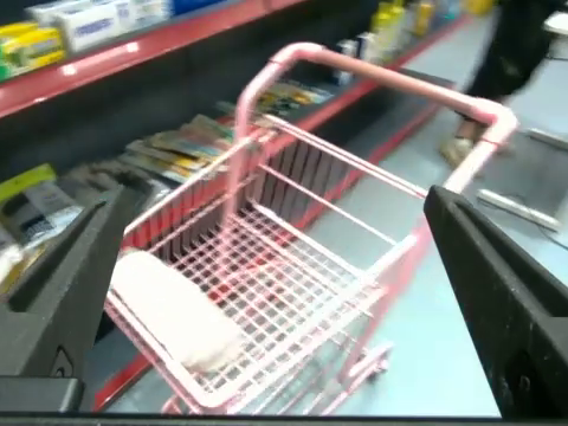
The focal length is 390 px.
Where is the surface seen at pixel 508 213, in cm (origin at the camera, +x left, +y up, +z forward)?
(-94.5, -0.3, 174.5)

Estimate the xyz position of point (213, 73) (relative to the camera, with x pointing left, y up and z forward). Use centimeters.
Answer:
(22.6, 44.5, 122.7)

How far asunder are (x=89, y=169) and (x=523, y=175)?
6.145 feet

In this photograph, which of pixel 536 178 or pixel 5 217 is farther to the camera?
pixel 536 178

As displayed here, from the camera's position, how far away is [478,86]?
5.510ft

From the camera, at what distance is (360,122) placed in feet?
5.674

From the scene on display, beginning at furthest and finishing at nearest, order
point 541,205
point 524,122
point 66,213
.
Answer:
point 524,122 → point 541,205 → point 66,213

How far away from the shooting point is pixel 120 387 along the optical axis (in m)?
1.076

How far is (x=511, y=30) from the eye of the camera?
1478 mm

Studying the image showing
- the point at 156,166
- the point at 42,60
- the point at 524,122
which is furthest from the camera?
the point at 524,122

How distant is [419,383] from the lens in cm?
124.6

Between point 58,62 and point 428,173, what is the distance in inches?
68.44

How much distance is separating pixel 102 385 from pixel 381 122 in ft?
5.225

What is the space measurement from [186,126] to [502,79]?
124.5cm

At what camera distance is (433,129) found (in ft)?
7.219

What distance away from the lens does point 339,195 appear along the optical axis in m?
1.742

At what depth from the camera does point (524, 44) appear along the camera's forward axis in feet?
4.872

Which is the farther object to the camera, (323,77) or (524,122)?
(524,122)

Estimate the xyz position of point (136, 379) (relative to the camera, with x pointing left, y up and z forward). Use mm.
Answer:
(448, -507, 1139)

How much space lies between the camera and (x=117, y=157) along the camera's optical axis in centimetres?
104.3

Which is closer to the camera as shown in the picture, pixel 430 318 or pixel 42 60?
pixel 42 60

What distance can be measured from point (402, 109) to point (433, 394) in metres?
1.337

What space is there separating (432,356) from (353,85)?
38.20 inches
